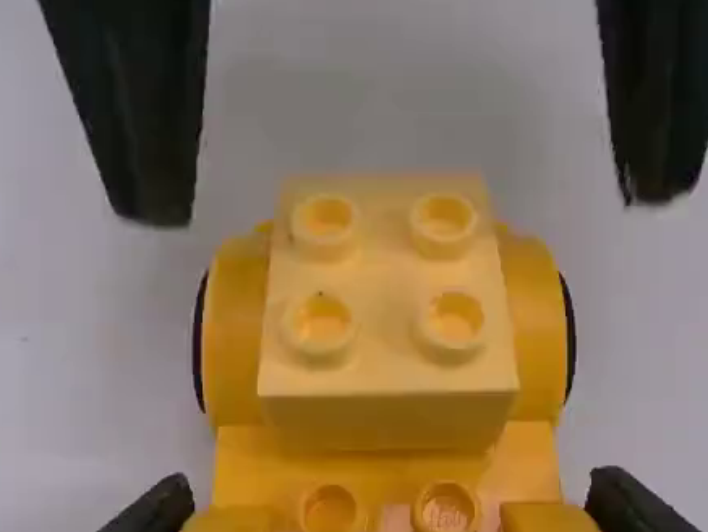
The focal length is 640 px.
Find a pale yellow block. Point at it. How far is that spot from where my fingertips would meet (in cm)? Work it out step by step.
Where the fingertips would meet: at (394, 506), depth ≈ 9.5 cm
Pale yellow block: at (386, 352), depth ≈ 8.1 cm
Ahead = object depth - fingertip depth = 8.1 - 9.5 = -1.4 cm
Right of the fingertips ≈ -0.1 cm
Down from the fingertips ≈ -2.5 cm
Total distance = sqrt(ahead^2 + right^2 + down^2) = sqrt((-1.4)^2 + (-0.1)^2 + (-2.5)^2) = 2.9 cm
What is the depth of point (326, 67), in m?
0.179
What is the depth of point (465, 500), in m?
0.084
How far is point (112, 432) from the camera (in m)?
0.117
